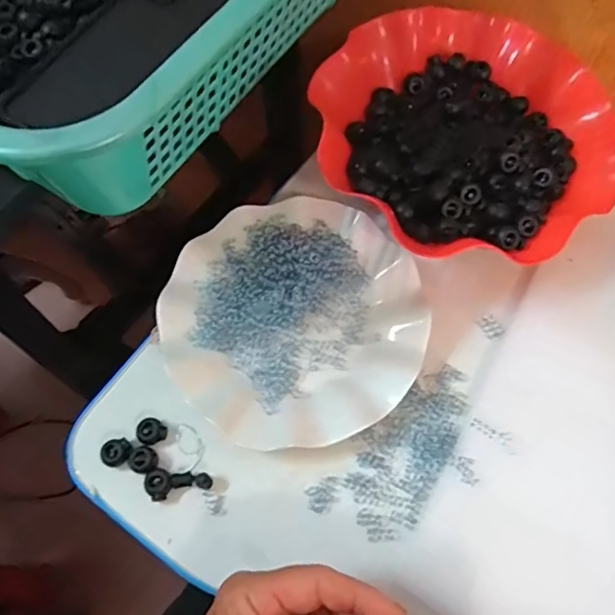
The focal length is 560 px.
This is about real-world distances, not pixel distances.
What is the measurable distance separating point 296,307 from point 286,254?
0.128ft

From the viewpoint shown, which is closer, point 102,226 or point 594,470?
point 594,470

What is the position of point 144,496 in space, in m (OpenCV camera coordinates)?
(-0.104, 0.121, 0.358)

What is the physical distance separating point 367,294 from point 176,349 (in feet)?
0.471

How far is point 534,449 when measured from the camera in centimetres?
37.6

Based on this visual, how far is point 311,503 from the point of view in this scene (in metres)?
0.359

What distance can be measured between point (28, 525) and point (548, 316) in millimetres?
908

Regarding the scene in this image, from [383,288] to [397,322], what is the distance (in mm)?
30

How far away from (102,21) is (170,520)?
1.080 feet

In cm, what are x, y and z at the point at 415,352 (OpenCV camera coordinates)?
(7.4, 3.1, 38.2)

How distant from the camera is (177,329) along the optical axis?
39.2 cm

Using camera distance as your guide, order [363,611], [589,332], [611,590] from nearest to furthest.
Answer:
[363,611]
[611,590]
[589,332]

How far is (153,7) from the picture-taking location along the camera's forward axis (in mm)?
387

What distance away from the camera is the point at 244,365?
15.49 inches

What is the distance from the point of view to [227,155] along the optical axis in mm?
616

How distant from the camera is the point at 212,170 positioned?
613 mm

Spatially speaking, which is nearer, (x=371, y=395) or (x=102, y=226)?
(x=371, y=395)

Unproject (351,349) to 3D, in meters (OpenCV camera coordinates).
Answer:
(0.031, 0.030, 0.398)

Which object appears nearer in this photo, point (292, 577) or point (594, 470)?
point (292, 577)

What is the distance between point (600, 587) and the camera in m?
0.343

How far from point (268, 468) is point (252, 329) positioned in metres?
0.097

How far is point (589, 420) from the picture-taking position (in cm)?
38.0

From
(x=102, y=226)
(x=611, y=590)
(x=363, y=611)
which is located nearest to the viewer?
(x=363, y=611)
